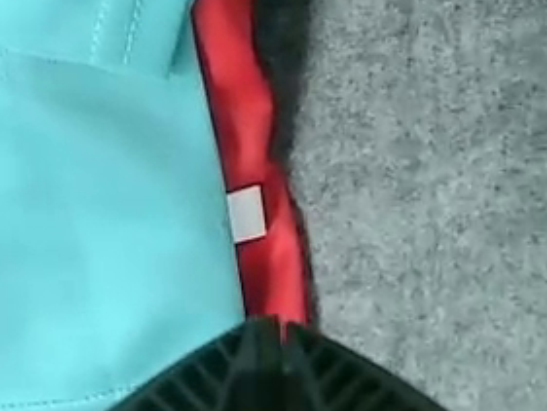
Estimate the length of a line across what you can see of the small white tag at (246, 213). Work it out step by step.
Real span ≈ 1.4 cm
Endpoints: (244, 188), (250, 241)
Apparent span = √((250 − 244)² + (241 − 188)²) = 53 px
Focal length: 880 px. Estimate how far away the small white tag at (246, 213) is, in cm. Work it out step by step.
Distance from the camera = focal length × real span / apparent span = 880 × 1.4 / 53 = 23.2 cm
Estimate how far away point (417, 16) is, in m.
0.23
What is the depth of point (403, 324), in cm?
23.1
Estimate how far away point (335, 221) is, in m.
0.23
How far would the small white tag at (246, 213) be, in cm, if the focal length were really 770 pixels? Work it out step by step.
Distance from the camera = focal length × real span / apparent span = 770 × 1.4 / 53 = 20.3 cm
